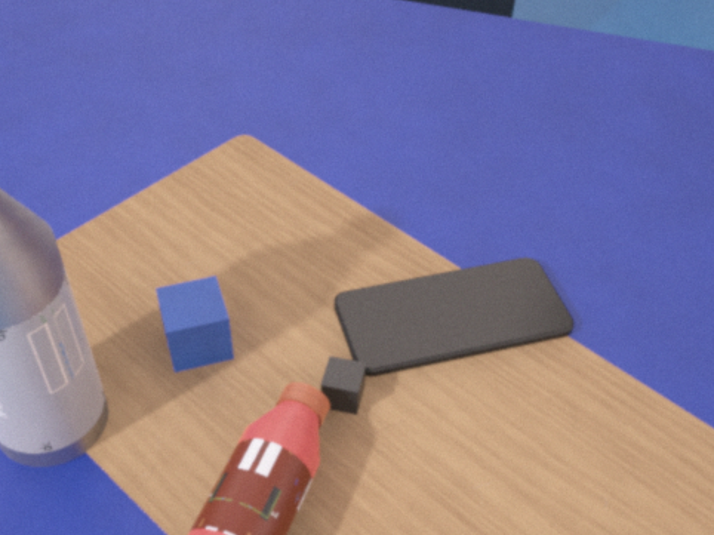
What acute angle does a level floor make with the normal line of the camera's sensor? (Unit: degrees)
45°
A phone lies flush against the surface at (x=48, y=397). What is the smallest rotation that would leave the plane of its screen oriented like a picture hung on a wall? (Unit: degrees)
0°
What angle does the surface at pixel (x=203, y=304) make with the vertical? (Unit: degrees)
90°
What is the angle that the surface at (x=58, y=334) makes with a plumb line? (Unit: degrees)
0°
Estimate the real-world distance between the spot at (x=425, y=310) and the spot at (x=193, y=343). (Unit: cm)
16.0 cm
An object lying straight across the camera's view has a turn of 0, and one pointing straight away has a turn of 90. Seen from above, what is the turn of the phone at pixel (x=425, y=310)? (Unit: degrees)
16°
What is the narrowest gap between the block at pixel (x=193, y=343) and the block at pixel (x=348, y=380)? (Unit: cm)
6.5 cm
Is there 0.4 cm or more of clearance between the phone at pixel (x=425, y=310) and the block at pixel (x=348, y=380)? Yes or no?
Yes
